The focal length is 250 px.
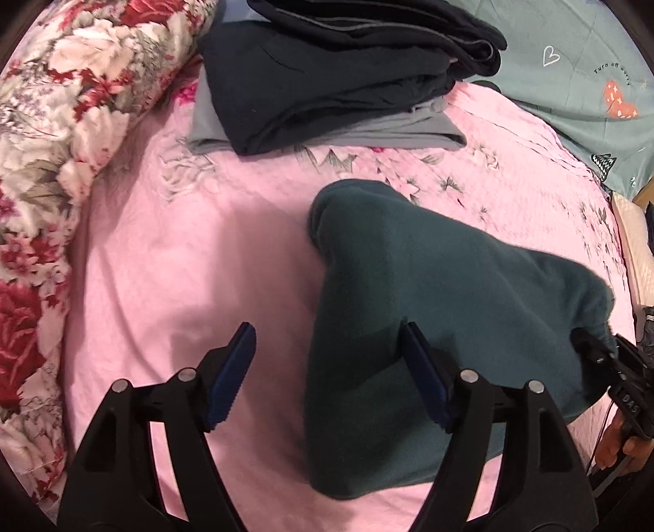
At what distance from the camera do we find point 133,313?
0.115 metres

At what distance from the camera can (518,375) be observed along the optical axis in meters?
0.110

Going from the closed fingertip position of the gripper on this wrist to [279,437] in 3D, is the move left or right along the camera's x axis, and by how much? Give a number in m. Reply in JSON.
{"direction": "left", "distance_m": 0.024}

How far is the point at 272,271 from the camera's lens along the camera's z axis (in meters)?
0.140

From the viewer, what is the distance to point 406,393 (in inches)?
3.82

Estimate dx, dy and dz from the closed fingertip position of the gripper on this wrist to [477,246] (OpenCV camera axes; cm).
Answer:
(9.5, -4.3, 0.7)

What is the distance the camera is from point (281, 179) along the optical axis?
16.6 centimetres

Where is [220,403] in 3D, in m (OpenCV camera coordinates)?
(-0.034, 0.046, 0.066)

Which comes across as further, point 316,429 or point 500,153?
point 500,153

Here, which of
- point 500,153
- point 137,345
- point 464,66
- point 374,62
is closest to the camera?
point 137,345

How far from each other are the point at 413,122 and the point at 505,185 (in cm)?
12.7

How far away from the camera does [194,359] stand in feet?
0.370

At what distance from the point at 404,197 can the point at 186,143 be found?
0.165 m

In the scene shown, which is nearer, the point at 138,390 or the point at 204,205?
the point at 138,390

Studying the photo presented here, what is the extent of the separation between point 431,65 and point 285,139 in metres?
0.144

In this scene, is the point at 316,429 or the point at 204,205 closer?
the point at 316,429

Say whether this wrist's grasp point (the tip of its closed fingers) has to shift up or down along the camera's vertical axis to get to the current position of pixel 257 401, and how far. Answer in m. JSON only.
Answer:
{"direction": "down", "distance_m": 0.037}

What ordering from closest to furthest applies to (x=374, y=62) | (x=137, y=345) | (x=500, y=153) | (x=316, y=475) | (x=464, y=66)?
(x=316, y=475)
(x=137, y=345)
(x=374, y=62)
(x=464, y=66)
(x=500, y=153)

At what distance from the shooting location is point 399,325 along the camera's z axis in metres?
0.108

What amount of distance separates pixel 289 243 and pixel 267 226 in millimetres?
17

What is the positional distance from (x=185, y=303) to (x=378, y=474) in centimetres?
13.2

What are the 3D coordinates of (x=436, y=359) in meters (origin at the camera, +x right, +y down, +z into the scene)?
(0.040, 0.036, 0.081)

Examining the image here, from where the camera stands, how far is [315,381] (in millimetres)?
103

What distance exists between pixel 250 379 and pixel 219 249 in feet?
0.250

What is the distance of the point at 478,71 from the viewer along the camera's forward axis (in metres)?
0.162

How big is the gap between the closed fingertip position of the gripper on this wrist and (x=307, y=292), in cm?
2.2

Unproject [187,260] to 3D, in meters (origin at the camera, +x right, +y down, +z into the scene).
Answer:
(-0.083, 0.000, 0.134)
